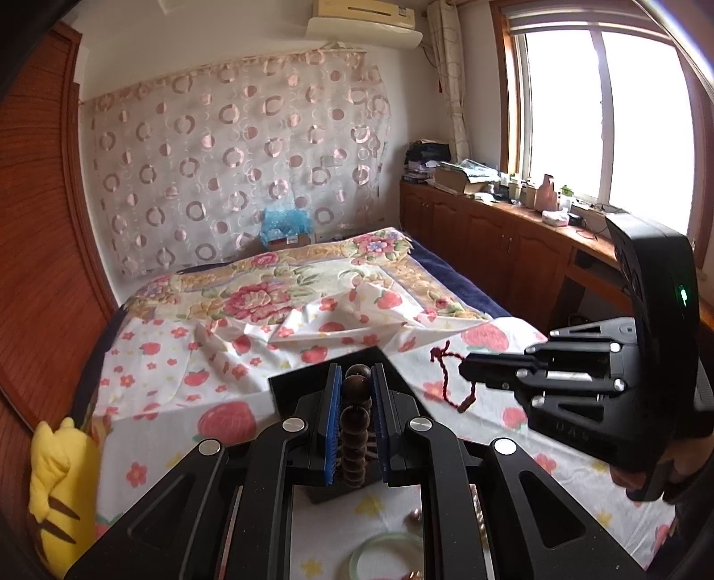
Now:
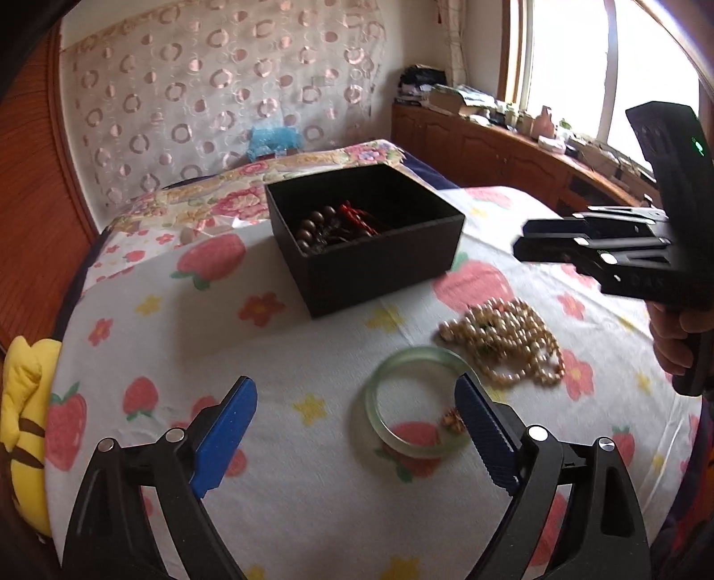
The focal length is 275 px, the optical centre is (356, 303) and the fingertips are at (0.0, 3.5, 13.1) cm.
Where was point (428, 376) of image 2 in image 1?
[398, 550]
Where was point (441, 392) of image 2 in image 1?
[408, 561]
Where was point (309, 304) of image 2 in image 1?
[310, 498]
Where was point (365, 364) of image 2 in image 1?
[351, 541]
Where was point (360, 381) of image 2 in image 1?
[347, 553]
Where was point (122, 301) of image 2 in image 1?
[153, 449]
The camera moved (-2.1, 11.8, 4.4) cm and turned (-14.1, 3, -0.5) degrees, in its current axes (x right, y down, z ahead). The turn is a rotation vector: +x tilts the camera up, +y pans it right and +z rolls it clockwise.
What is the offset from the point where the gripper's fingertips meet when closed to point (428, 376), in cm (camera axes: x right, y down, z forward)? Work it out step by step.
Match in image 1: (398, 550)
Lens distortion: too large to triangulate
Depth by eye ≈ 16.2 cm
Right of the camera ≈ 4.5 cm
Down from the camera ≈ 4.5 cm
From the fingertips = (right, down, depth) - fingertips = (4.5, 4.5, 16.2) - (0.0, 3.5, 13.1) = (4.5, 1.0, 3.1) cm
Between the fingers? no
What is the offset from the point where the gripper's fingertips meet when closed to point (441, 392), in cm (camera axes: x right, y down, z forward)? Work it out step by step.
Match in image 1: (408, 561)
Lens distortion: too large to triangulate
Depth by eye ≈ 15.4 cm
Right of the camera ≈ 5.1 cm
Down from the camera ≈ 5.4 cm
From the fingertips = (right, down, depth) - fingertips = (5.1, 5.4, 15.4) - (0.0, 3.5, 13.1) = (5.1, 1.9, 2.3) cm
Between the fingers? no
